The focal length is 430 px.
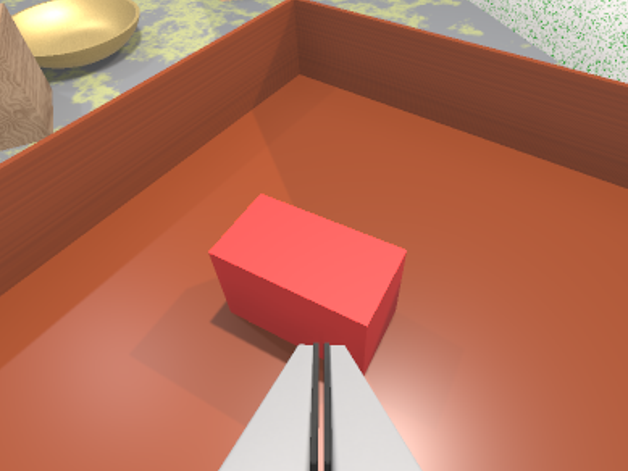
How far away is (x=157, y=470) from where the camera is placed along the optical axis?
0.503ft

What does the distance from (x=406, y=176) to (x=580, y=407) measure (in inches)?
5.23

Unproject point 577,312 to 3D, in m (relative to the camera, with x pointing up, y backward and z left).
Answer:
(-0.032, -0.182, -0.111)

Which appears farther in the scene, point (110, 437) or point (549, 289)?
point (549, 289)

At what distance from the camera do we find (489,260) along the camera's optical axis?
0.201 meters

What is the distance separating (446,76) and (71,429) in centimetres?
24.4

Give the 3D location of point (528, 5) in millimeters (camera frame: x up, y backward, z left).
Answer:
(197, -360, -184)

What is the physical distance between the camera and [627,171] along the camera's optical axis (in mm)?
220

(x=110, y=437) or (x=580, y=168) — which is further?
(x=580, y=168)

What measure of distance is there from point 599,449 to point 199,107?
0.241 meters

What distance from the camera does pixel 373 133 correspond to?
265mm

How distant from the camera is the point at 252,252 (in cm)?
15.7

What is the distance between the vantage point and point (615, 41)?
0.297 m

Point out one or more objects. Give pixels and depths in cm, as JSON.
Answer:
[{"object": "bin", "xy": [488, 344], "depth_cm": 17.5}, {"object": "block", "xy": [309, 278], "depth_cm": 14.8}, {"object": "bowl", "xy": [78, 28], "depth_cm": 37.1}]

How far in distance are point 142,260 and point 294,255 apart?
3.68 inches

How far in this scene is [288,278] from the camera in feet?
0.489

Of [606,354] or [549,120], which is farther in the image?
[549,120]

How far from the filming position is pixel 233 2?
0.406 meters
